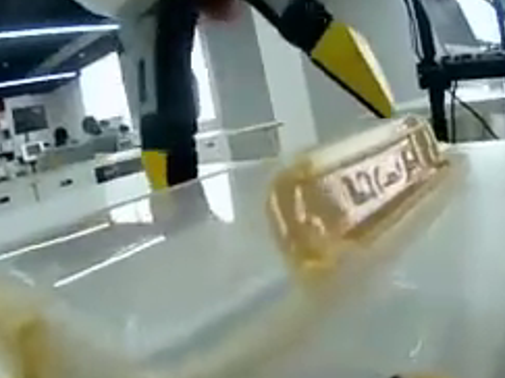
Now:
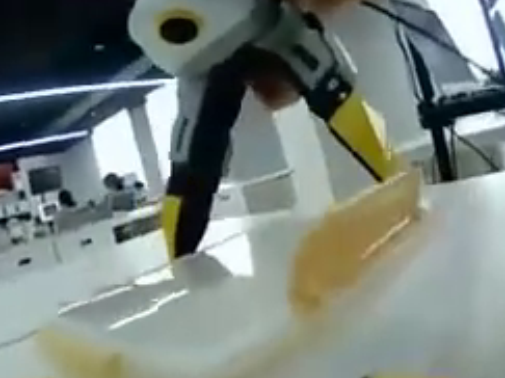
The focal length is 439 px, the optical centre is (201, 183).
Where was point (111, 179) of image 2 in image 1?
[89, 122]
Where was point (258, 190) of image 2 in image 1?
[242, 139]
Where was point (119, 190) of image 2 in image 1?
[99, 133]
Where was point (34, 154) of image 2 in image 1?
[20, 94]
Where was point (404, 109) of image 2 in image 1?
[404, 64]
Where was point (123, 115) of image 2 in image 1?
[113, 57]
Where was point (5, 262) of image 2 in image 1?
out of view
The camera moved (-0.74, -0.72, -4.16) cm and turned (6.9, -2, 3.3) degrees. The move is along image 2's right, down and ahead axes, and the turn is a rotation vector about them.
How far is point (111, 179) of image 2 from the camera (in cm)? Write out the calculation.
In image 1: (89, 122)
Lens distortion: small
With the camera's turn undone = (89, 122) rotated by (-6.9, 2, -3.3) degrees = (104, 181)
Disparity in x = 104 - 111 = -7 px, too small to triangulate
Estimated depth: about 530.4 cm
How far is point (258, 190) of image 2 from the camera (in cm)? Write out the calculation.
In image 1: (242, 139)
Lens distortion: small
With the camera's turn undone = (242, 139) rotated by (-6.9, 2, -3.3) degrees = (256, 189)
Disparity in x = 256 - 258 = -2 px, too small to triangulate
Estimated depth: about 439.8 cm
